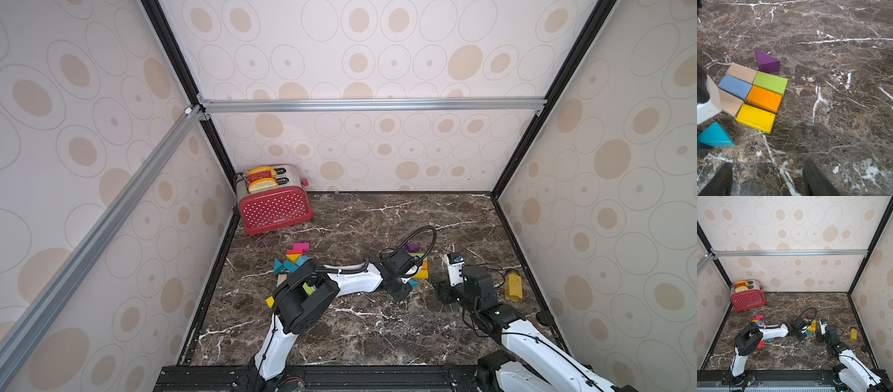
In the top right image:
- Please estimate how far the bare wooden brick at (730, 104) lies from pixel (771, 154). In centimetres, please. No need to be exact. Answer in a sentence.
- The direct distance between the bare wooden brick at (730, 104) and pixel (771, 154) works out to 10cm.
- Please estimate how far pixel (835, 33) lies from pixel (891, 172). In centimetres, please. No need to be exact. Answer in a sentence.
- The direct distance between pixel (835, 33) and pixel (891, 172) works out to 27cm.
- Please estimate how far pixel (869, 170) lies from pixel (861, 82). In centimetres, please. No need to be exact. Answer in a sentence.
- The direct distance between pixel (869, 170) and pixel (861, 82) works out to 14cm.
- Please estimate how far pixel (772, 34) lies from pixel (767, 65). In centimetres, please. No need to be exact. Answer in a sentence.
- The direct distance between pixel (772, 34) and pixel (767, 65) works out to 12cm.
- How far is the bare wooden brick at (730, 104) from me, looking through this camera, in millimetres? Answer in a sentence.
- From the viewpoint of this photo, the bare wooden brick at (730, 104) is 189mm away.
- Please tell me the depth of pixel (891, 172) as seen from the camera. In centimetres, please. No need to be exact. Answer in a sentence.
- Relative to the camera, pixel (891, 172) sits at a depth of 20cm.
